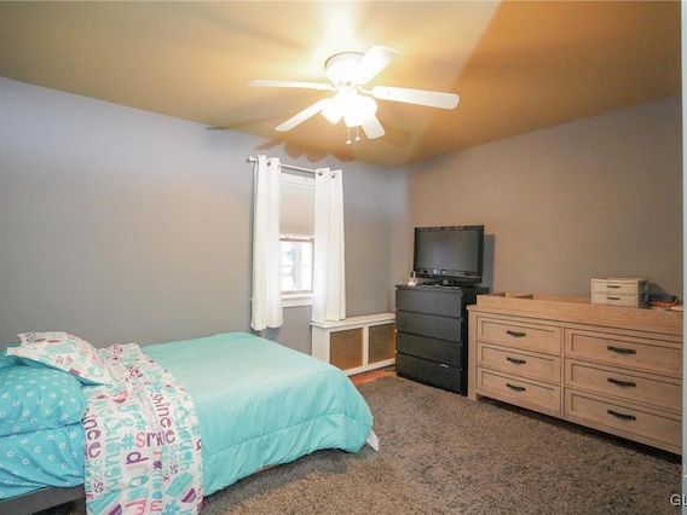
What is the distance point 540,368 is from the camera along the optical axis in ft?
9.62

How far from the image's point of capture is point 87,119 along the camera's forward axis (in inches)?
103

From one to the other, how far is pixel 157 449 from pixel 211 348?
1.17m

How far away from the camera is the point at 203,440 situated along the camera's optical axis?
1.72 m

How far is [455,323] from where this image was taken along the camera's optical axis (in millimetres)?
3467

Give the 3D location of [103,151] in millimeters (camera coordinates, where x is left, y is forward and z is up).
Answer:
(1888, 2701, 832)

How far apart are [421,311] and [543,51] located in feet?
8.00

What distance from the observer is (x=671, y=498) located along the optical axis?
76.3 inches

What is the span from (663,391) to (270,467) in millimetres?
2530

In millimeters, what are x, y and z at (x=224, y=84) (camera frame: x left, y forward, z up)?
(835, 2442, 1212)

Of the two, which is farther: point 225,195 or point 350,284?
point 350,284

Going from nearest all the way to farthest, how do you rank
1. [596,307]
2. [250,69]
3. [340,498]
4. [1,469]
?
[1,469] → [340,498] → [250,69] → [596,307]

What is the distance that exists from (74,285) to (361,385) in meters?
2.68

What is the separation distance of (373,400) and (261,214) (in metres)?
2.02

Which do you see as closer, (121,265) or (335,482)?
(335,482)

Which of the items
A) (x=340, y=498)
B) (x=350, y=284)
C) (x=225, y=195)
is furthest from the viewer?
(x=350, y=284)

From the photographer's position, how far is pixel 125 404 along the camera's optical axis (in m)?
1.65

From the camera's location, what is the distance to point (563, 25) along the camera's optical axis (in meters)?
1.86

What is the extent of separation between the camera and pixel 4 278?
2.33 m

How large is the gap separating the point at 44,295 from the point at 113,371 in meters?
0.97

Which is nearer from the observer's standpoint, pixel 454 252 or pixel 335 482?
pixel 335 482

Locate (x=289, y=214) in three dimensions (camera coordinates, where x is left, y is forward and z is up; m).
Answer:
(0.59, 3.82, 0.46)

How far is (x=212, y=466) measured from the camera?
5.69 ft
